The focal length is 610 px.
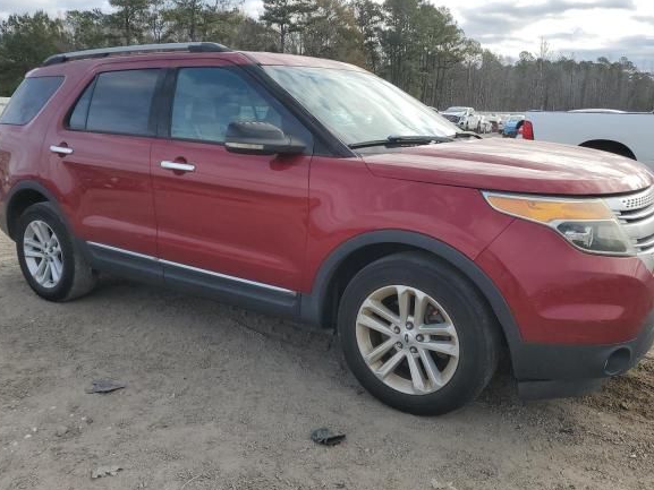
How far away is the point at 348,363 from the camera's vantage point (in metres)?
3.25

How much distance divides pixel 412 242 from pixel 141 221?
197 cm

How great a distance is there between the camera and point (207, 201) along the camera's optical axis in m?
3.58

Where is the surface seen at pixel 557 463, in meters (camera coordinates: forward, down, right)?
(2.72, 0.98, 1.03)

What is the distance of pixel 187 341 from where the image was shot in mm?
4053

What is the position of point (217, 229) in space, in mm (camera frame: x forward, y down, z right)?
(3580, -94, -649)

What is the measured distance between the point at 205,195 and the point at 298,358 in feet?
3.82

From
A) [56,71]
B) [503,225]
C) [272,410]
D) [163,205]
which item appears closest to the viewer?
[503,225]

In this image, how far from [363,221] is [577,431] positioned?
1.47 metres

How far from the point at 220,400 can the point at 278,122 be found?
60.8 inches

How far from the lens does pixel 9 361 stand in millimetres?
3728

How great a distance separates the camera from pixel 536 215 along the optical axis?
2.60 m

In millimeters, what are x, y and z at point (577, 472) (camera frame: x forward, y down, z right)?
(2650, 995, 1095)

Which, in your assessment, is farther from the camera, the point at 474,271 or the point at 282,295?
the point at 282,295

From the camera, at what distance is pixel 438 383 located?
2.93 m

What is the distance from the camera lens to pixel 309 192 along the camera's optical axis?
3.16 metres

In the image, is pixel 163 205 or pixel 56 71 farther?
pixel 56 71

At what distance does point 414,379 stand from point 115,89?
2861 millimetres

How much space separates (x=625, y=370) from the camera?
2.73 m

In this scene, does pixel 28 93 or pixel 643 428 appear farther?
pixel 28 93

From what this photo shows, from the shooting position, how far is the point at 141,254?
405cm

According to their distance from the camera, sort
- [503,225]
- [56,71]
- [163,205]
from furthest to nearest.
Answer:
[56,71], [163,205], [503,225]

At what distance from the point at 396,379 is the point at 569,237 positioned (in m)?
1.12
